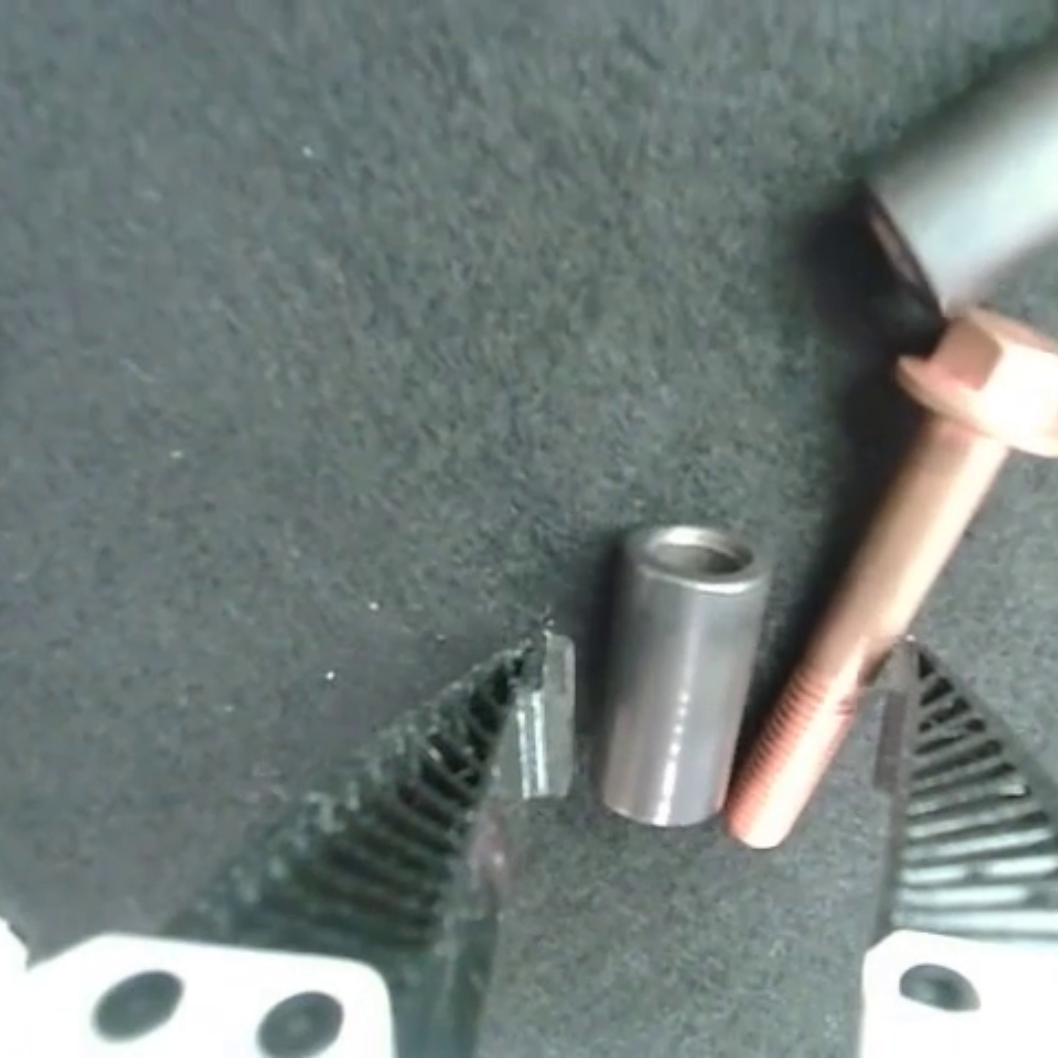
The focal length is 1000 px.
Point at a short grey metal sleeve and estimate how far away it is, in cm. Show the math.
Position in the image: (684, 675)
Edges: (658, 824), (700, 528)
Size in pixels = √((700 − 658)² + (824 − 528)²) = 299 px
Real size ≈ 4.1 cm
Depth = focal length × real size / size in pixels = 1000 × 4.1 / 299 = 13.7 cm
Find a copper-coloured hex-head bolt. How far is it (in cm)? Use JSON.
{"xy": [907, 583], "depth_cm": 12.9}
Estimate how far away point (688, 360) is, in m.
0.129
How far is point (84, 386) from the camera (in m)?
0.130
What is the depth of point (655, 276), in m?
0.126
